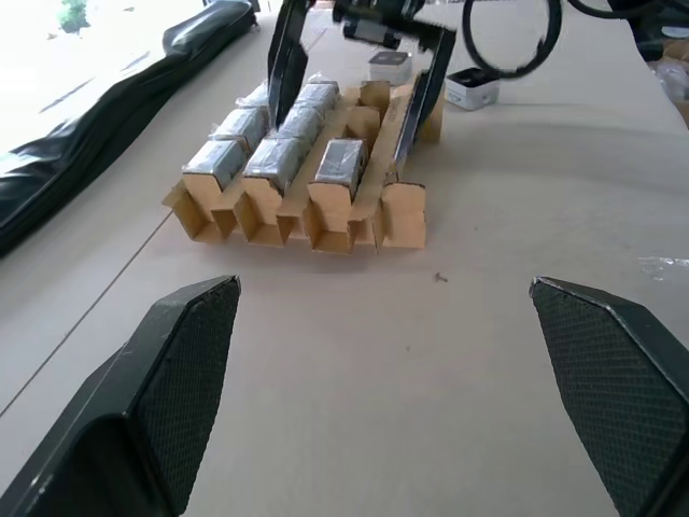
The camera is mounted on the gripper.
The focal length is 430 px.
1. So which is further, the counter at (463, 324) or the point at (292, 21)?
It would be the point at (292, 21).
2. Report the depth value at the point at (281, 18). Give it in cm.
I'd say 27.4 centimeters.
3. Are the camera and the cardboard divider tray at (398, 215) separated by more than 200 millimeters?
yep
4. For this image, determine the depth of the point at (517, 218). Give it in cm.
27.5 centimeters from the camera.
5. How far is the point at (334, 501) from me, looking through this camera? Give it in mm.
Approximately 164 millimeters.
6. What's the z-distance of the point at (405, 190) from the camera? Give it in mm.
235 millimeters from the camera.
